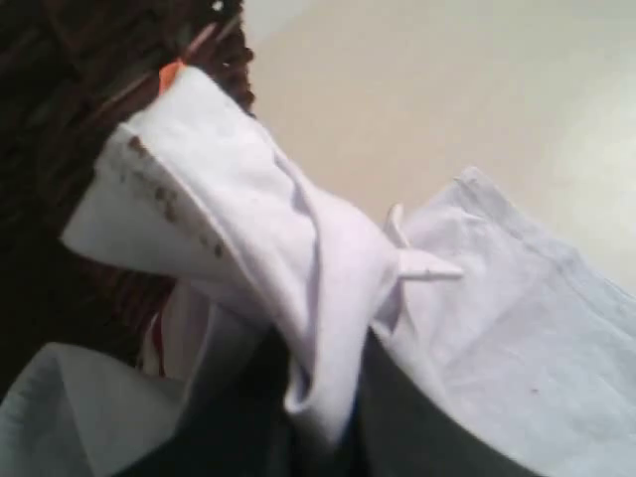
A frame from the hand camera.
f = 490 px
Input: depth from camera for the spot at pixel (27,337)
(Unit: cm)
Output: 23.8
Input: camera to the spot at pixel (595,387) distance pls
(Unit: cm)
Output: 29.0
Input: Which is at less depth: the spot at pixel (377,170) or the spot at pixel (506,297)?
Output: spot at pixel (506,297)
Input: Where along the depth axis is the spot at pixel (399,212), counting from the camera in cm?
Output: 38.7
Input: Find out if the spot at pixel (566,87) is farther than 20 cm from the camera
(Y/N)
Output: Y
Input: Checking: how far is the spot at pixel (462,433) from my camera right now in cm?
Output: 6.9
Input: What's the length of the vector from the spot at pixel (462,433) to the spot at pixel (566,87) in cm?
Output: 46.6
